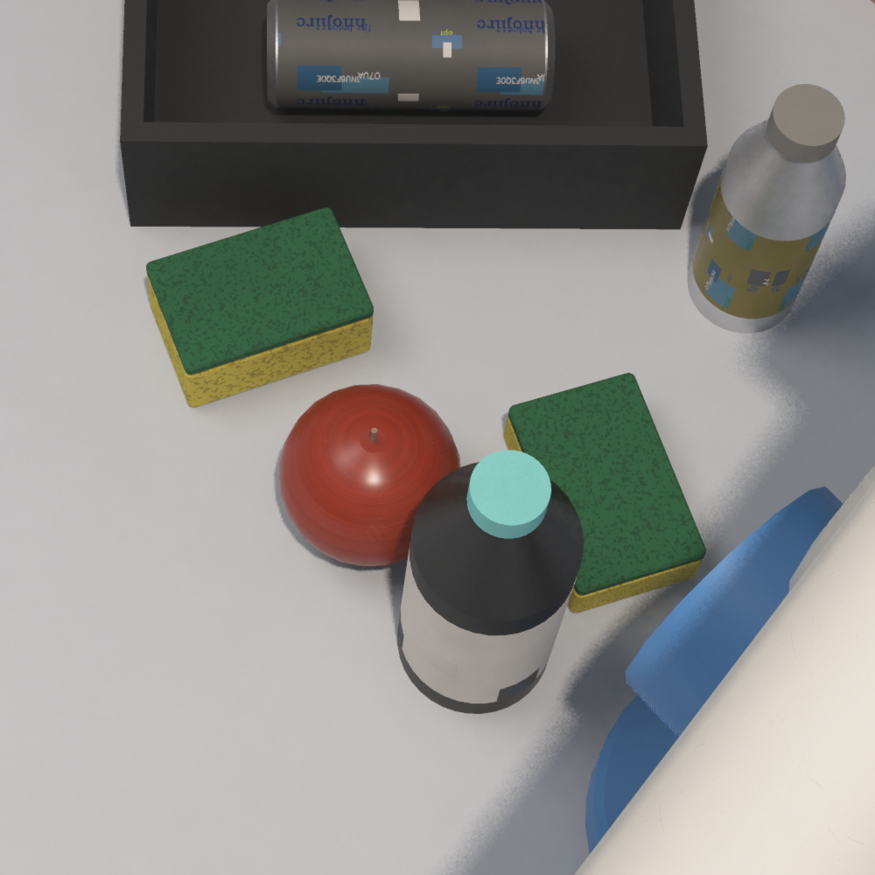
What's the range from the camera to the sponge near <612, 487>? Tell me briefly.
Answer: The depth is 97.5 cm.
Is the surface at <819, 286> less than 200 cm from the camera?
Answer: Yes
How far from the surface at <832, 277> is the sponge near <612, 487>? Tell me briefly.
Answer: approx 17.0 cm
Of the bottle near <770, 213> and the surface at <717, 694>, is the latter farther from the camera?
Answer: No
